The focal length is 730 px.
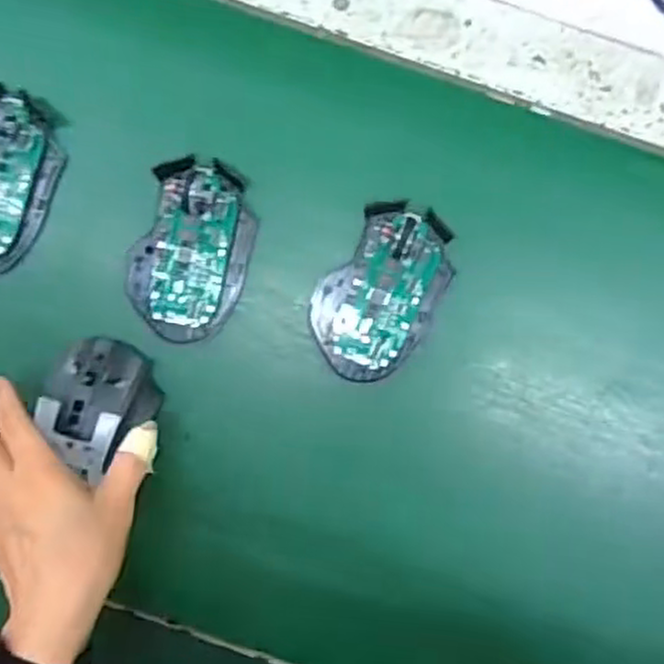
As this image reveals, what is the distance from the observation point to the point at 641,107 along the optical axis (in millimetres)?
455

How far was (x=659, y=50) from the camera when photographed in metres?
0.45

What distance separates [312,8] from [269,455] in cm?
28.9

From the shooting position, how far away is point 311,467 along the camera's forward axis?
0.51m

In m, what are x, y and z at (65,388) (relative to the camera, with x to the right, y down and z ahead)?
(-0.167, 0.038, 0.466)

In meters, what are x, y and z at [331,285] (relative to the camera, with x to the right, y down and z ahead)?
(0.000, -0.028, 0.474)

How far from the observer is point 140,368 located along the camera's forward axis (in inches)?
18.78

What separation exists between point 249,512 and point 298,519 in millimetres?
34

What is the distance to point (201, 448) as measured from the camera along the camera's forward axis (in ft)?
1.62

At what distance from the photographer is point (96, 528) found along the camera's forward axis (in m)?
0.40

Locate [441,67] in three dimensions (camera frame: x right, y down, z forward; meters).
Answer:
(0.069, -0.162, 0.465)

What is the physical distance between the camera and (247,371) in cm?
49.4

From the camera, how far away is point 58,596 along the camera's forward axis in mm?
383

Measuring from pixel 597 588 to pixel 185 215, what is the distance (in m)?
0.40

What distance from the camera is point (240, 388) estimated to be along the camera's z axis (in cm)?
49.4

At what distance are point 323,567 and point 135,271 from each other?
0.786 feet
